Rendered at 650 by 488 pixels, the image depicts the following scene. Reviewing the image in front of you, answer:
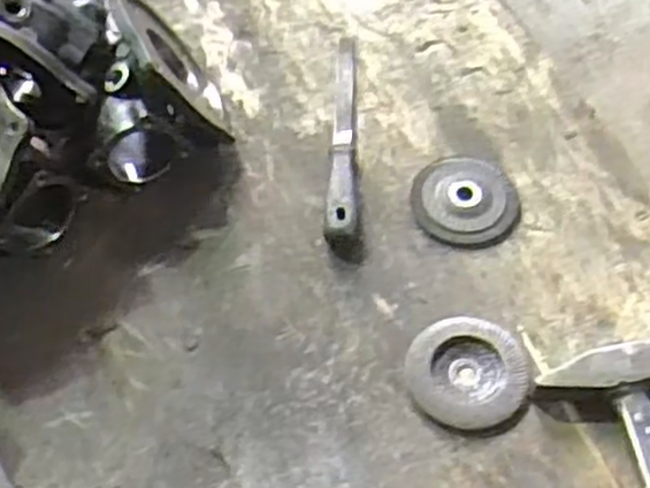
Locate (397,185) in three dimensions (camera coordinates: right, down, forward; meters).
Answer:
(0.069, -0.056, 0.845)

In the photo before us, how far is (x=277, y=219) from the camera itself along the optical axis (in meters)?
0.818

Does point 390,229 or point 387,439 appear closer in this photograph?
point 387,439

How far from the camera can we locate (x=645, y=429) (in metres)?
0.670

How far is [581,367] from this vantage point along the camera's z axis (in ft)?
2.301

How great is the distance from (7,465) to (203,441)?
0.504ft

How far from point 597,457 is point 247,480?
27.0 cm

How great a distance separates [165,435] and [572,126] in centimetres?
49.3

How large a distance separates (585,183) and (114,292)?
449 mm

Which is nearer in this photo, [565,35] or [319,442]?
[319,442]

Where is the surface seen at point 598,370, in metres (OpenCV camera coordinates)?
(0.215, 0.099, 0.697)

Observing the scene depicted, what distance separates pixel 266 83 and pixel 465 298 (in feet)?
1.058

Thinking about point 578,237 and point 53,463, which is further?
point 578,237

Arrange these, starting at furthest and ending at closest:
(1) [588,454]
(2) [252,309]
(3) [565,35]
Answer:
(3) [565,35] > (2) [252,309] > (1) [588,454]

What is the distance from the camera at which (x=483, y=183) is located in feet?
2.720

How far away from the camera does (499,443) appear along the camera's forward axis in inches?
27.44

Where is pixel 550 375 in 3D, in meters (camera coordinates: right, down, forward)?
(0.180, 0.105, 0.707)

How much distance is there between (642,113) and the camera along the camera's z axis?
111.4cm

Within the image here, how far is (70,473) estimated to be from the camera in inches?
27.06

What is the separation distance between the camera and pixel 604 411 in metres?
0.695

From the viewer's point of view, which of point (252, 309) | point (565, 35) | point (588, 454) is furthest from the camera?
point (565, 35)

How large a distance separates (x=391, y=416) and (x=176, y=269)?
233mm

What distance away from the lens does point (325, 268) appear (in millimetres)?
789
